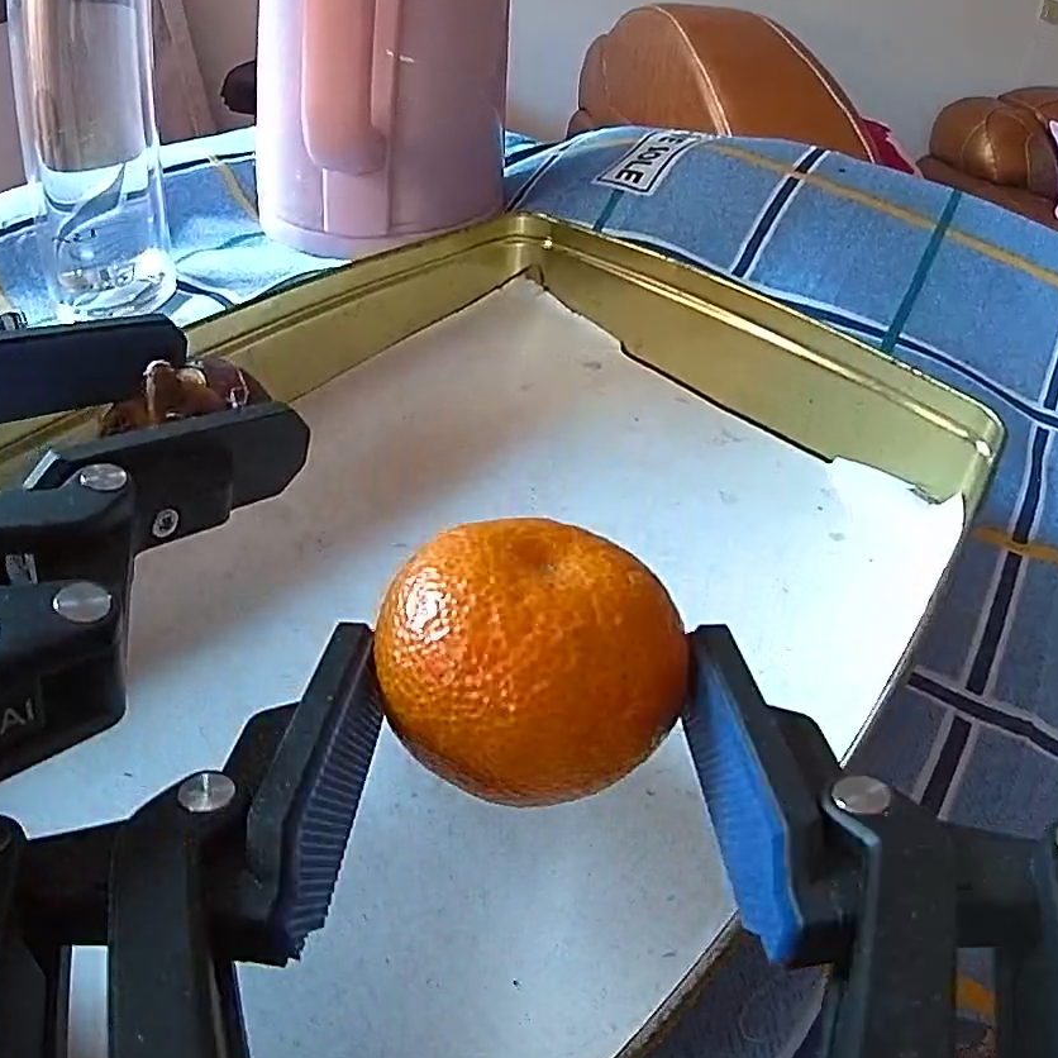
Query: Would pulling the mangosteen toward the orange mandarin @ (534, 661) mean dragging it to the right in the image?
Result: Yes
Query: To turn away from the mangosteen, should the wrist camera pan left or right?
Result: Right
Query: A graduated filter darkens the photo progressively toward its top edge. Which of the orange mandarin @ (534, 661) or the mangosteen gets darkened more?
Result: The mangosteen
